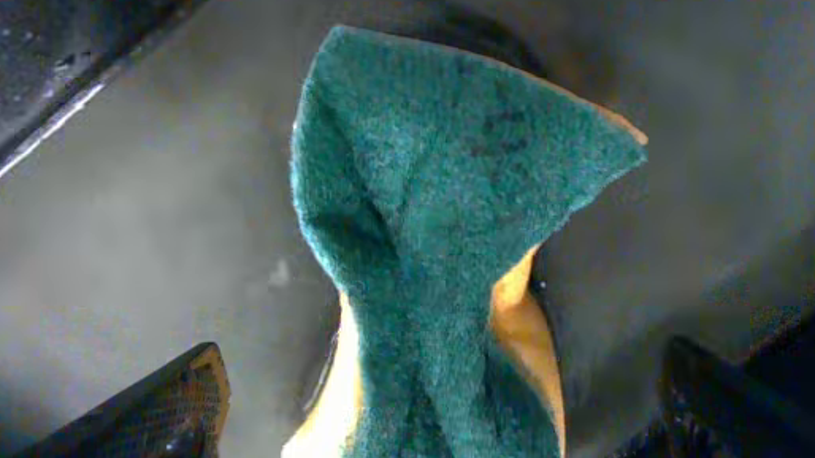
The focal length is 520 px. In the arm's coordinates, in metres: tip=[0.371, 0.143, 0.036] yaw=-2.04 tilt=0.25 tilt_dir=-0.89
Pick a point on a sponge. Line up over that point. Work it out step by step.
Sponge: pixel (432, 217)
Where the gripper would land: (434, 330)
Error right in the picture ≈ -0.001 m
Error up in the picture ≈ 0.024 m
Picture right, in the arm's axes = (cos(yaw), sin(yaw)) = (cos(-2.04), sin(-2.04)) = (-0.452, -0.892)
Picture up, in the arm's axes = (-sin(yaw), cos(yaw)) = (0.892, -0.452)
Move = error right × picture right + error up × picture up = -0.001 × (-0.452, -0.892) + 0.024 × (0.892, -0.452) = (0.022, -0.010) m
Goal = tip + move = (0.371, 0.143) + (0.022, -0.010) = (0.393, 0.133) m
Length of the move = √(0.022² + (-0.010)²) = 0.024 m
Lined up before the move (within 0.02 m)? 0.024 ≥ 0.02, so no
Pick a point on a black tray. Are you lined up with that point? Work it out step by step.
Black tray: pixel (130, 232)
Where the gripper would land: (434, 330)
Error right in the picture ≈ -0.073 m
Error up in the picture ≈ 0.013 m
Picture right, in the arm's axes = (cos(yaw), sin(yaw)) = (cos(-2.04), sin(-2.04)) = (-0.452, -0.892)
Picture up, in the arm's axes = (-sin(yaw), cos(yaw)) = (0.892, -0.452)
Move = error right × picture right + error up × picture up = -0.073 × (-0.452, -0.892) + 0.013 × (0.892, -0.452) = (0.045, 0.059) m
Goal = tip + move = (0.371, 0.143) + (0.045, 0.059) = (0.416, 0.202) m
Length of the move = √(0.045² + 0.059²) = 0.074 m
Lined up (within 0.02 m)? 0.074 ≥ 0.02, so no
